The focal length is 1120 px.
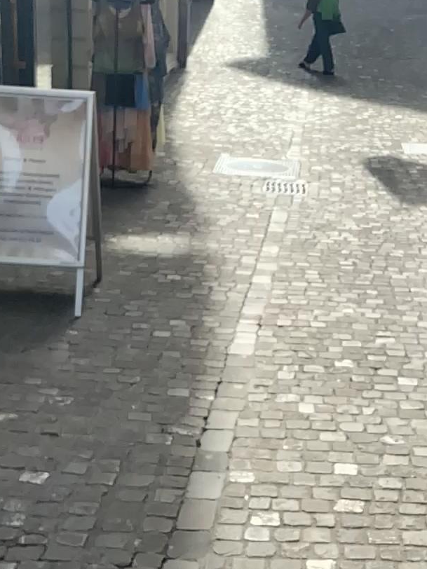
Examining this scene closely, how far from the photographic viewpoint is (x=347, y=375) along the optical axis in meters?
4.89

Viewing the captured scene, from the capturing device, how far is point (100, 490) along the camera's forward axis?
12.4 feet

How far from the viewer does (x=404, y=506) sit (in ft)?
12.2

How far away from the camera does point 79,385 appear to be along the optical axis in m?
4.69

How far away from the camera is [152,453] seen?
408cm
